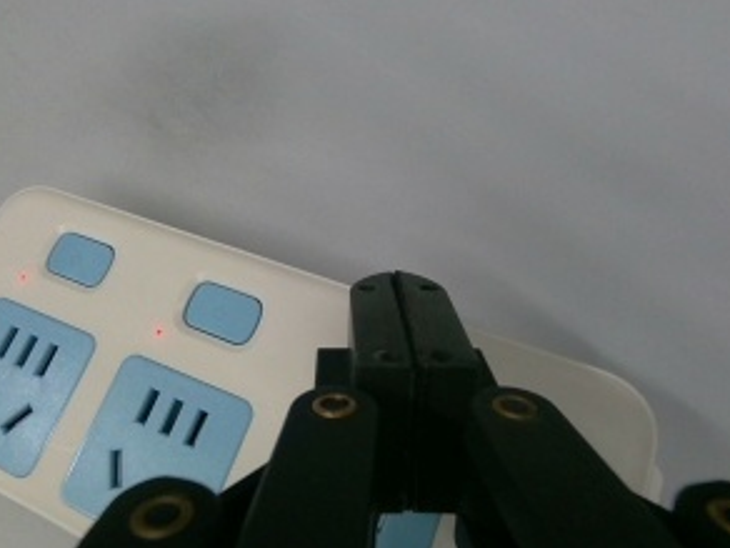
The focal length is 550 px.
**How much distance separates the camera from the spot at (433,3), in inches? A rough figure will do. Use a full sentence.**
The distance between the lens and the spot at (433,3) is 7 inches.

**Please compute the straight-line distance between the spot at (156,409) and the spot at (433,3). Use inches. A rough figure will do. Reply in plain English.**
Straight-line distance, the spot at (156,409) to the spot at (433,3): 6 inches.

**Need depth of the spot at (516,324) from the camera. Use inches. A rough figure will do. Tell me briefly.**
The depth of the spot at (516,324) is 6 inches.

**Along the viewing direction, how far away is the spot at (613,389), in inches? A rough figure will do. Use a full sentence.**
From where the picture was taken, the spot at (613,389) is about 4 inches away.

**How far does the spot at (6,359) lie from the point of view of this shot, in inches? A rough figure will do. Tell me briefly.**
The camera depth at the spot at (6,359) is 5 inches.

